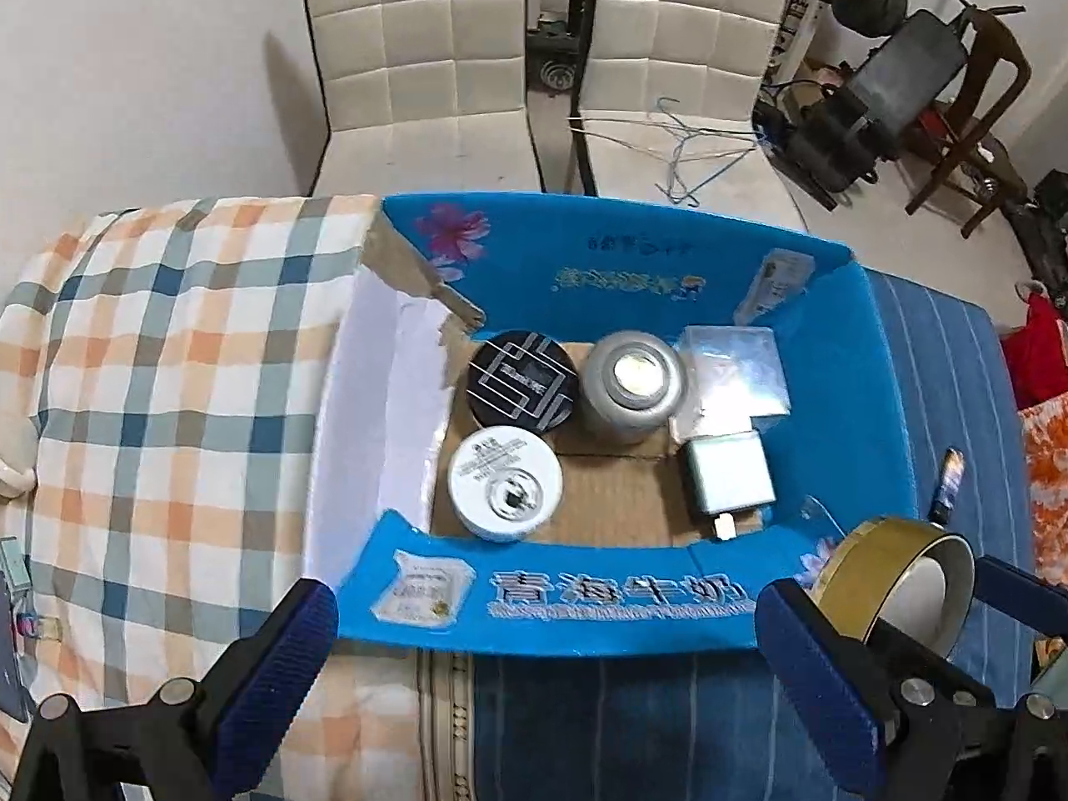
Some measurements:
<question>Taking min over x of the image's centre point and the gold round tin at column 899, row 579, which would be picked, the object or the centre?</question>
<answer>the centre</answer>
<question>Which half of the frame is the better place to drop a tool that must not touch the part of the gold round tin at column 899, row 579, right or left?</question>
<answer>left</answer>
